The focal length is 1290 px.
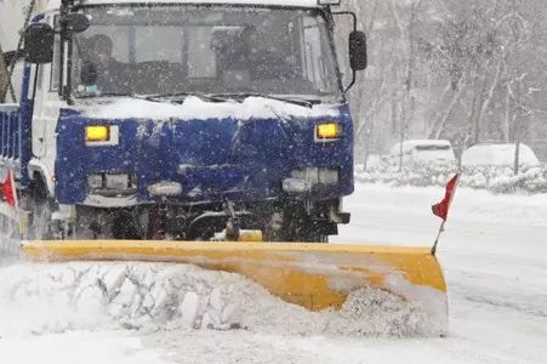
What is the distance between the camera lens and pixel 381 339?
845 cm

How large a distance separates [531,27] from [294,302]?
3768 cm

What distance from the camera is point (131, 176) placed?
9.73 metres

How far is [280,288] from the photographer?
8.64m

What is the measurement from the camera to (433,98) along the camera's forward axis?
58.6 meters

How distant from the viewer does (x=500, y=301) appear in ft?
35.9

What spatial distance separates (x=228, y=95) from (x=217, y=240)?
1.41 meters

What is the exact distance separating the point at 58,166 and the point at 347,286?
8.21ft

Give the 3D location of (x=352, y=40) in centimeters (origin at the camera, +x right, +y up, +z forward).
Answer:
(65, 116, 1057)

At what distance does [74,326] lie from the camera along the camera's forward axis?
838 centimetres

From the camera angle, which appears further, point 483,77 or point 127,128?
point 483,77

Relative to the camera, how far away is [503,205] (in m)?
25.7

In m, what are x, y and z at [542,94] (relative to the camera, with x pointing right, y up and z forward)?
(11.72, 3.83, 55.88)

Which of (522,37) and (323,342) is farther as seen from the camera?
(522,37)

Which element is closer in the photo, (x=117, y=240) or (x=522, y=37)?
(x=117, y=240)

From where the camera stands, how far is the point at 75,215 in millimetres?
9939

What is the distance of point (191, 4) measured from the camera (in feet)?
34.1

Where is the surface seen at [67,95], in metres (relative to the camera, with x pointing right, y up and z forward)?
(-1.57, 0.66, 9.94)

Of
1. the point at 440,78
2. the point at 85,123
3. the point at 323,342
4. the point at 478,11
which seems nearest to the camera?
the point at 323,342

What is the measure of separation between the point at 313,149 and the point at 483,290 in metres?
2.62

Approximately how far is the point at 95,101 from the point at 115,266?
5.98 feet

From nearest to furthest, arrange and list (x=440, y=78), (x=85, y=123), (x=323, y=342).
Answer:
(x=323, y=342)
(x=85, y=123)
(x=440, y=78)

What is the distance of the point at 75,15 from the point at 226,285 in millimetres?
2712
